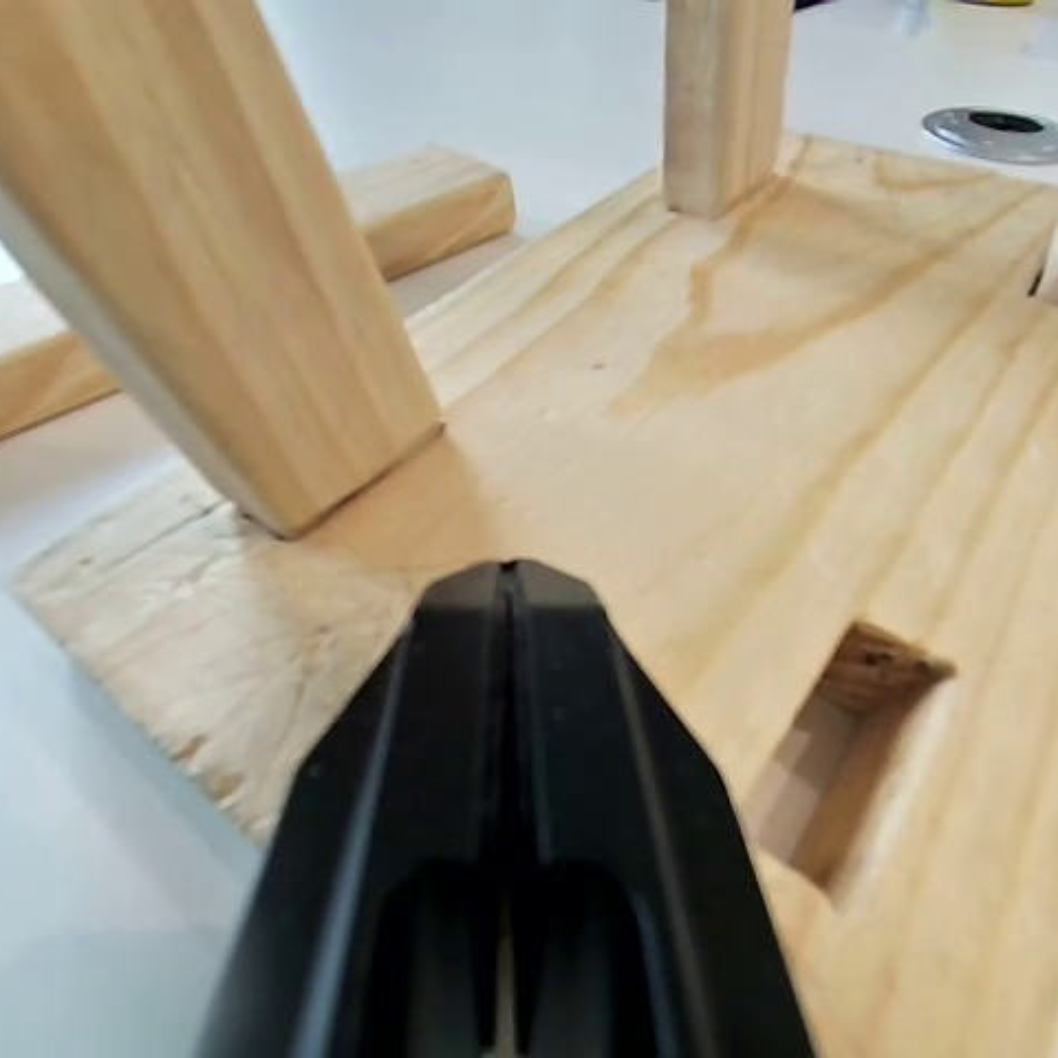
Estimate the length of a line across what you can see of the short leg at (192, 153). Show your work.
True size ≈ 4.5 cm
Edge pixels: (38, 287), (286, 73)
Size in the image = sqrt((286 - 38)^2 + (287 - 73)^2) = 328 px
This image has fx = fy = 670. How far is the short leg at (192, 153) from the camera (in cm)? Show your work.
Distance from the camera = focal length * true size / size in the image = 670 * 4.5 / 328 = 9.2 cm
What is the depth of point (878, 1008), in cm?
7.0
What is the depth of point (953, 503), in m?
0.114
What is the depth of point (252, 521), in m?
0.119
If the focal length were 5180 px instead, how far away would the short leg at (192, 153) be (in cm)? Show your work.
Distance from the camera = focal length * true size / size in the image = 5180 * 4.5 / 328 = 71.1 cm
